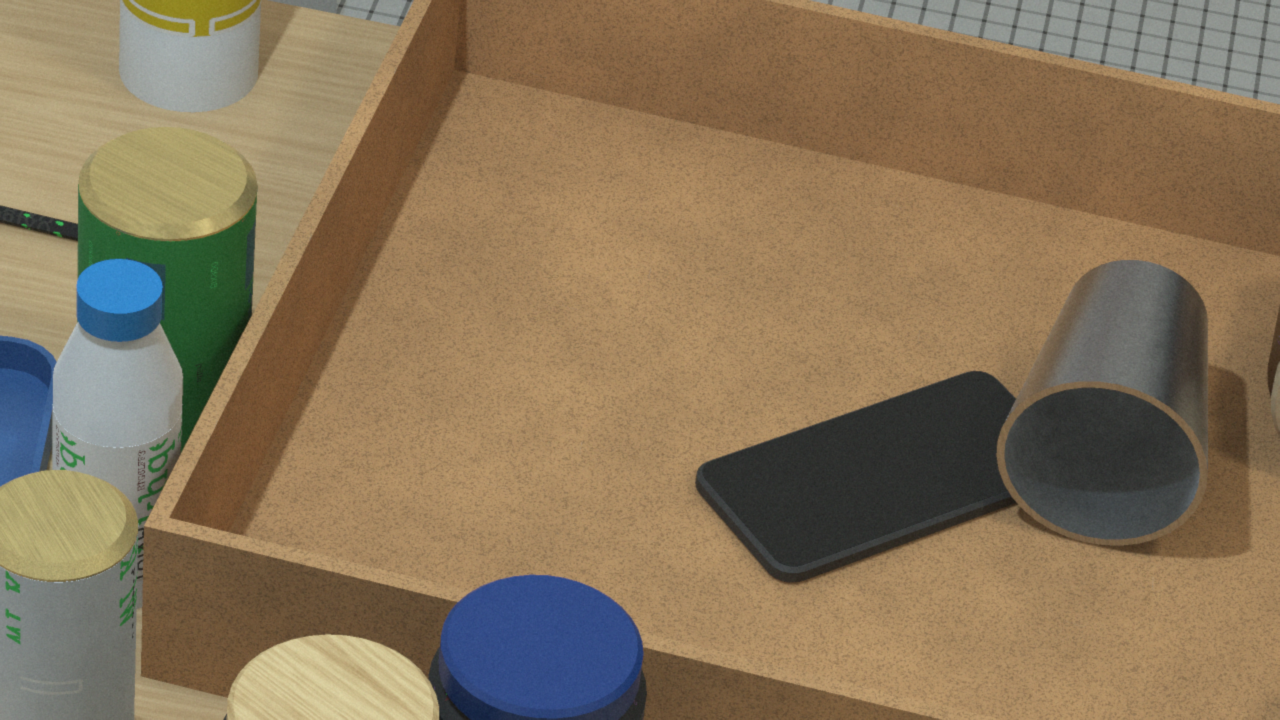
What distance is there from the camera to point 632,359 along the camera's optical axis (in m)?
1.624

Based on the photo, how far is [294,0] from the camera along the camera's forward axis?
2.820 metres

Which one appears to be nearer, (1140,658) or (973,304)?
(1140,658)

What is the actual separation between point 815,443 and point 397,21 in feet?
4.972

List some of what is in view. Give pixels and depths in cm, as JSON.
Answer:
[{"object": "cup", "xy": [1108, 436], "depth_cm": 159.8}]

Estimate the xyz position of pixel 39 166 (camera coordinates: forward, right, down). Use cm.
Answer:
(168.6, -25.1, -8.1)

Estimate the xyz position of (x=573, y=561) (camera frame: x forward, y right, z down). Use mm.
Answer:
(1531, -25, 76)

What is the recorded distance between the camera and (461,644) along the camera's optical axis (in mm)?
1303

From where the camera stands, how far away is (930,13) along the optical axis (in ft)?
10.250

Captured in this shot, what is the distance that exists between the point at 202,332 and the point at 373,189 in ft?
0.528

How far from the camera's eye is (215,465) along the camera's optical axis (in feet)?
4.843

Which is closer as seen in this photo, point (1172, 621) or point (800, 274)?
point (1172, 621)

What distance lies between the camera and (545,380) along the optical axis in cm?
160.9

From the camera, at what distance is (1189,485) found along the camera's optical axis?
1549 mm

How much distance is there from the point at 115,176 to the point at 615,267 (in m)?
0.257

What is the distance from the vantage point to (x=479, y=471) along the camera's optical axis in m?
1.564

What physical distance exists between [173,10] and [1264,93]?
1.552 metres

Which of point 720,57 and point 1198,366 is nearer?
point 1198,366
